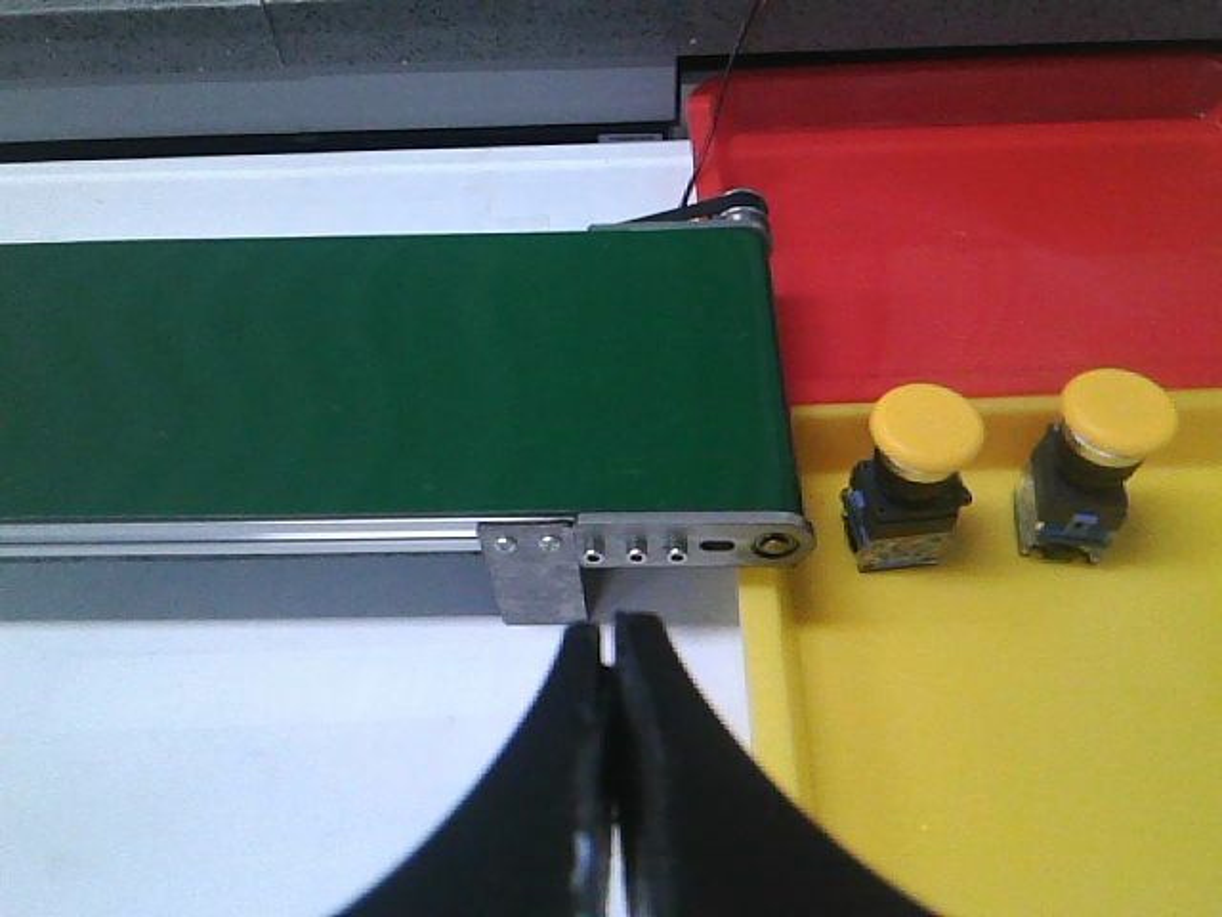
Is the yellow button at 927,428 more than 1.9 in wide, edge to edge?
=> No.
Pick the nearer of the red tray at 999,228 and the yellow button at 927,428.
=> The yellow button.
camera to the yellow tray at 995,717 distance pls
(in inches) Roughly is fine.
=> Around 13 in.
